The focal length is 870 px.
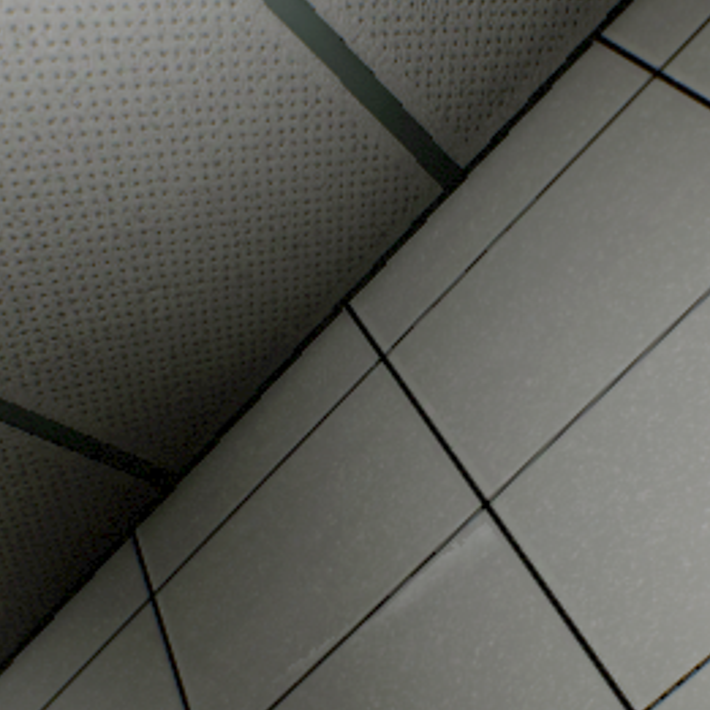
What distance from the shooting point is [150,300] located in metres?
1.91

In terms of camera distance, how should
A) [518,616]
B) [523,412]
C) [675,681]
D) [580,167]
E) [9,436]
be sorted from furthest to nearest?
1. [9,436]
2. [580,167]
3. [523,412]
4. [518,616]
5. [675,681]

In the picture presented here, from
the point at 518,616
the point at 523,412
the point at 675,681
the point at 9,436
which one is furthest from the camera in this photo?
the point at 9,436

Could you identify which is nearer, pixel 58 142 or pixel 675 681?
pixel 675 681

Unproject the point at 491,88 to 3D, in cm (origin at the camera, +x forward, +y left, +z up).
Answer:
(192, -30, 56)

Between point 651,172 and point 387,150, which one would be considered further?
point 387,150

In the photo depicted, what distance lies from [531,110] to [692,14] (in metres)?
0.38

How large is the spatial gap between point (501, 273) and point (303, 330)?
51 cm

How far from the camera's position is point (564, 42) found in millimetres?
1926

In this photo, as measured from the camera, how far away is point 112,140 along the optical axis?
1.70m

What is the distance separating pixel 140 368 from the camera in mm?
1994

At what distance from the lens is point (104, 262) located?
1.83m

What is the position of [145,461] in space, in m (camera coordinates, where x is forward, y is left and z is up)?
(2.16, 0.50, -0.27)

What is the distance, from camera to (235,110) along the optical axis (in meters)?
1.75

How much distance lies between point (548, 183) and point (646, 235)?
0.99 ft

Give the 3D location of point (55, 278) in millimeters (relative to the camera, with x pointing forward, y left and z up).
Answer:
(1811, 574, 135)

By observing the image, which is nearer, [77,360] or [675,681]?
[675,681]

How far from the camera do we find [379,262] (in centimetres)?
209

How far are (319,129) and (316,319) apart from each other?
17.8 inches

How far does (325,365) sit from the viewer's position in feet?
6.81

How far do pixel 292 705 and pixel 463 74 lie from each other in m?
1.34

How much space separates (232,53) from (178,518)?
1.09 metres

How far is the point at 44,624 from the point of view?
7.69 feet
